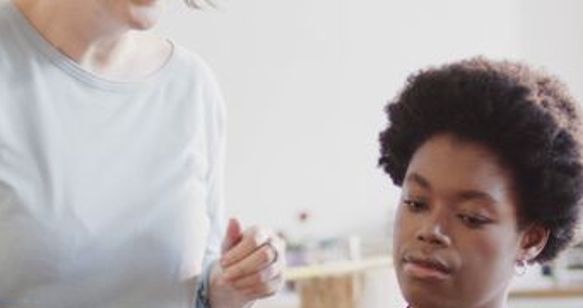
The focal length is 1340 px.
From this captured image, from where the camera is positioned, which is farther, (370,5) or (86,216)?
(370,5)

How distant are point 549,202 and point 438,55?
4734 mm

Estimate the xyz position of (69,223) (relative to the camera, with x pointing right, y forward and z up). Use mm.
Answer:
(-300, 1832, -94)

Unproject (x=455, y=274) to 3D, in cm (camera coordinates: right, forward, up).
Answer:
(21, 170, -15)

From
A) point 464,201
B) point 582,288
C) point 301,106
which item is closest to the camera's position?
point 464,201

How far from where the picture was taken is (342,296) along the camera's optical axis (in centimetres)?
460

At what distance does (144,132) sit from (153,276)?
0.21m

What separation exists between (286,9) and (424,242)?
5.00 m

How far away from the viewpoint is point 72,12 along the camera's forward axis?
75.9 inches

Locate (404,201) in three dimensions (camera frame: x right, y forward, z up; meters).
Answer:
(0.15, 1.76, -0.06)

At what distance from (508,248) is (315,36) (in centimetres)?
489

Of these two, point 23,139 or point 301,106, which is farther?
point 301,106

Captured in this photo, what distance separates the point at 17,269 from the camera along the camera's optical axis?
1810 mm

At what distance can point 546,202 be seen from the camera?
1801 millimetres

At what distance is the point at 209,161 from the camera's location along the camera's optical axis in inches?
82.9

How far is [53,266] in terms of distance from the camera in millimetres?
1819

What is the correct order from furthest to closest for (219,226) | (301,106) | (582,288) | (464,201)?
(301,106)
(582,288)
(219,226)
(464,201)

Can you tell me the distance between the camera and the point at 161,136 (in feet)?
6.48

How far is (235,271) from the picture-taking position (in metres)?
1.88

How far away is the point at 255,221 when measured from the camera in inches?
258

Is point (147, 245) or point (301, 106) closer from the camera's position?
point (147, 245)

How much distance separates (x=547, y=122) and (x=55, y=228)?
68cm

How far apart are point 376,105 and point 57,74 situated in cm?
464
